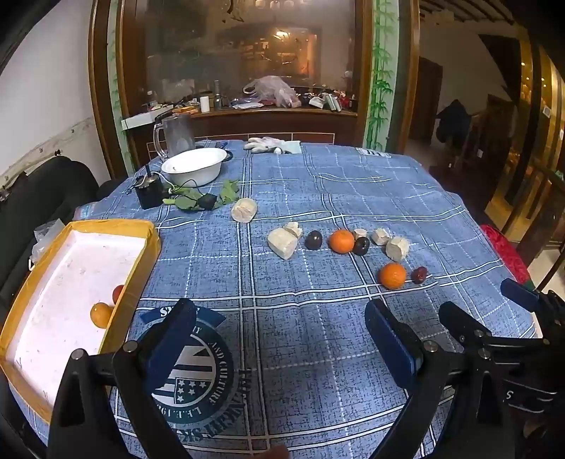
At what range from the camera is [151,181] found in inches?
14.19

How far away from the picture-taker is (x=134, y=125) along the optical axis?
81.2 cm

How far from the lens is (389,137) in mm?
1016

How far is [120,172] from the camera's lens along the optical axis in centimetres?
113.7

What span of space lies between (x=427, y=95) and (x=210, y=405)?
204.44 inches

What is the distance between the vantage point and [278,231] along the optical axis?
0.948ft

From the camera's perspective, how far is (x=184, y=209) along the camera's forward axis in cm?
36.1

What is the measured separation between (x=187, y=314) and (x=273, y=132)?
94.6cm

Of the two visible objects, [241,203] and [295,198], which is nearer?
[241,203]

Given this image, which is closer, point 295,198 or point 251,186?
point 295,198

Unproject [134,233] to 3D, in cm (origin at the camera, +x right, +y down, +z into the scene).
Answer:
(-23.4, -0.8, 29.2)

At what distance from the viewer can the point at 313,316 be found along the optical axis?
223 mm

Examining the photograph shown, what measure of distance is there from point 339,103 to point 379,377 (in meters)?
0.98

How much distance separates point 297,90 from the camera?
875 millimetres

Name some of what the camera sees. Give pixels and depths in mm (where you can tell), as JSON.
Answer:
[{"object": "white bowl", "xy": [194, 165]}, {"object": "glass mug", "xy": [176, 134]}, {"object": "orange fruit", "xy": [101, 314], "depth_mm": 177}, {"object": "cable", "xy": [172, 187]}, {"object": "yellow-rimmed white tray", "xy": [123, 232], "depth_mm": 292}]

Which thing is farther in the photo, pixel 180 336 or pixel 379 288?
pixel 379 288

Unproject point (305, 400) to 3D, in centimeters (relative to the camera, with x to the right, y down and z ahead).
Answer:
(2.2, 14.5, 15.6)

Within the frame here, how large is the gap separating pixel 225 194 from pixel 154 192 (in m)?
0.15
